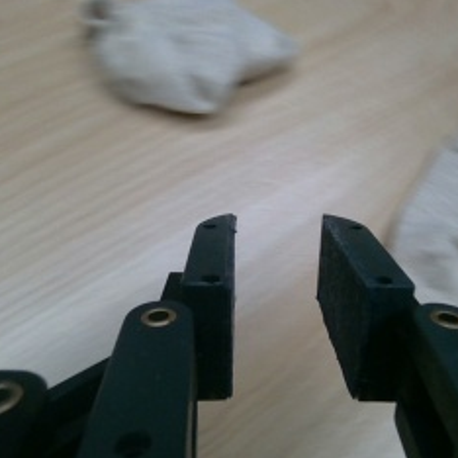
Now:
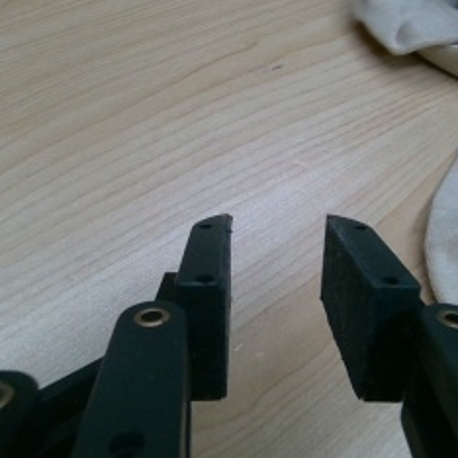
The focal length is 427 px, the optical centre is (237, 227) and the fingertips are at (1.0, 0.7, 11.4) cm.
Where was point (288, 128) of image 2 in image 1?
[259, 146]
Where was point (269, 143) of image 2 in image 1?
[239, 162]
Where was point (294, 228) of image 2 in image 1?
[269, 242]
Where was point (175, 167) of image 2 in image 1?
[146, 188]
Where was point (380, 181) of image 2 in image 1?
[351, 197]
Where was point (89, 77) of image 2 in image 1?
[64, 101]
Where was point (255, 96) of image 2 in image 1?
[228, 115]
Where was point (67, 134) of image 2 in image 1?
[42, 158]
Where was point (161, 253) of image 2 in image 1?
[134, 273]
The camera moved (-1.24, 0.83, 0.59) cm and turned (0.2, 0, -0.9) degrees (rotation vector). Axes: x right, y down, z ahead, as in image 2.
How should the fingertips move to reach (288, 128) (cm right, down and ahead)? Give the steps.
In image 1: (259, 146)
Lens distortion: small
Without the rotation = (259, 146) rotated by (-0.2, 0, 0.9) degrees = (260, 148)
Parallax in x = 260 − 288 = -28 px
Pixels from centre = 260 − 237 = 23 px
Depth = (focal length × move right − pixels from centre × move ahead) / parallax = (427 × (-1.24) − 23 × 0.59) / (-28) = (-529.48 − 13.57) / (-28) = -543.05 / (-28) = 19.4 cm
Right of the camera = (x − centre x) × depth / focal length = (288 − 237) × 19.4 / 427 = 2.3 cm
Down from the camera = (y − centre y) × depth / focal length = (128 − 227) × 19.4 / 427 = -4.5 cm
From the fingertips = (right, down, depth) − fingertips = (2.3, -4.5, 19.4) − (1.0, 0.7, 11.4) = (1.3, -5.2, 8.0) cm
Between the fingers? no
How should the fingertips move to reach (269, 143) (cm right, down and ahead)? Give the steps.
In image 1: (239, 162)
Lens distortion: small
Without the rotation = (239, 162) rotated by (-0.2, 0, 0.9) degrees = (240, 164)
Parallax in x = 240 − 269 = -29 px
Pixels from centre = 240 − 237 = 3 px
Depth = (focal length × move right − pixels from centre × move ahead) / parallax = (427 × (-1.24) − 3 × 0.59) / (-29) = (-529.48 − 1.77) / (-29) = -531.25 / (-29) = 18.3 cm
Right of the camera = (x − centre x) × depth / focal length = (269 − 237) × 18.3 / 427 = 1.4 cm
Down from the camera = (y − centre y) × depth / focal length = (143 − 227) × 18.3 / 427 = -3.6 cm
From the fingertips = (right, down, depth) − fingertips = (1.4, -3.6, 18.3) − (1.0, 0.7, 11.4) = (0.4, -4.3, 6.9) cm
Between the fingers? no
